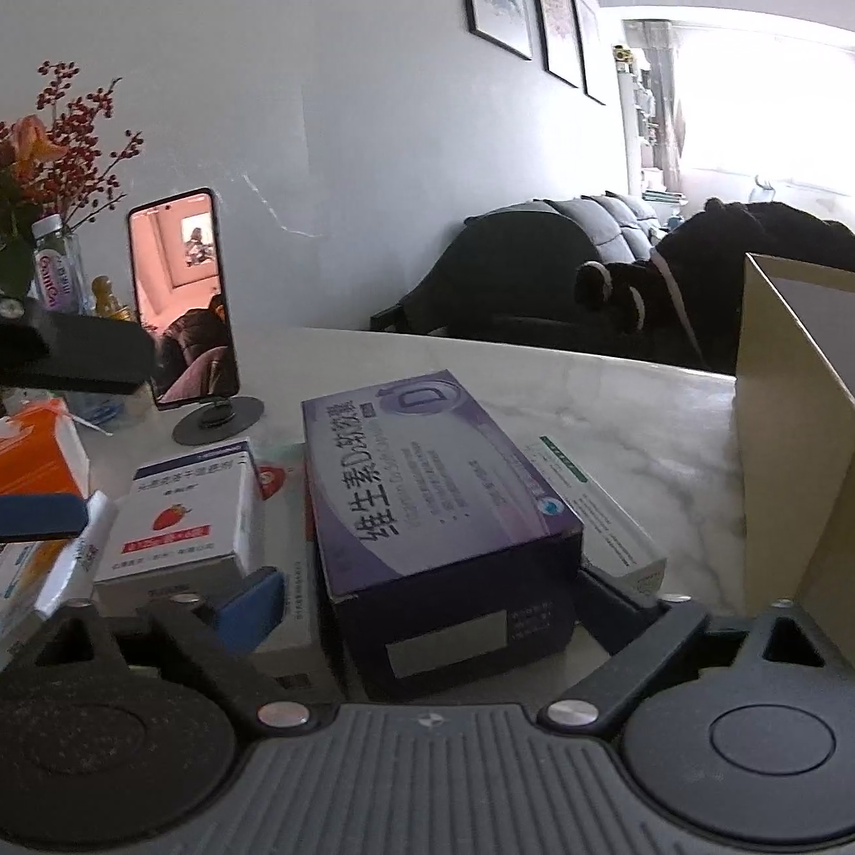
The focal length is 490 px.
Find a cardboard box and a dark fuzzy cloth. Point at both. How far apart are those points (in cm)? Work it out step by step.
Cardboard box: at (452, 553), depth ≈ 13.8 cm
Dark fuzzy cloth: at (704, 253), depth ≈ 70.7 cm
Gap across the image ≈ 60.1 cm
Depth gap = 70.7 - 13.8 = 56.9 cm
Total distance = √(gap across the image² + depth gap²) = √(60.1² + 56.9²) = 82.8 cm
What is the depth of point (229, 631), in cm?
9.6
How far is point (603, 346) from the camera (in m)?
0.861
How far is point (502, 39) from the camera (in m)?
1.173
